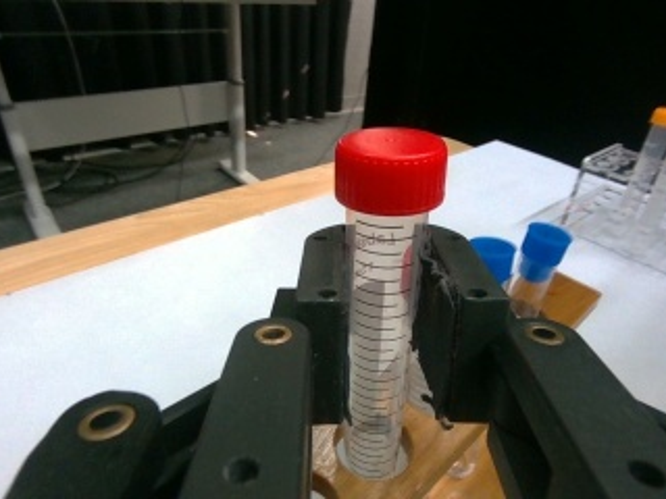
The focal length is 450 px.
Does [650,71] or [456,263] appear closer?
[456,263]

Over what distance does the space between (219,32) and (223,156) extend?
540 mm

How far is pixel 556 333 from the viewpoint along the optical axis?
0.229 feet

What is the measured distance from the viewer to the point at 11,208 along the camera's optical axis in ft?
5.19

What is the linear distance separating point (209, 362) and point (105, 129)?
1.55 m

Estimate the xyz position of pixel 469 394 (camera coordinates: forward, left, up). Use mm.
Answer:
(79, -24, -25)

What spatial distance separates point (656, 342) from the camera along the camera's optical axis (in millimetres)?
307

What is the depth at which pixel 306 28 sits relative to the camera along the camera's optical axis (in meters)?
2.29

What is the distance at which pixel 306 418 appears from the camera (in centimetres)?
5.5

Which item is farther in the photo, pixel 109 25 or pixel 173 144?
pixel 173 144

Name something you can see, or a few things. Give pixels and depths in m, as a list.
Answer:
- red-capped tube [388,281]: 0.082 m

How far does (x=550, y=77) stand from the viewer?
1.08 m

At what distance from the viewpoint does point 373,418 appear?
0.322 feet

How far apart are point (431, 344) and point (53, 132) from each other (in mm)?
1704

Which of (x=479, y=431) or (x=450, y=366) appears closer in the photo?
(x=450, y=366)

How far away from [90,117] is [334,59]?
4.728 feet

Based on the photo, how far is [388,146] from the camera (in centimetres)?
7.4

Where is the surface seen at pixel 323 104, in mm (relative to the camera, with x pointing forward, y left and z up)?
(2602, 54, 835)
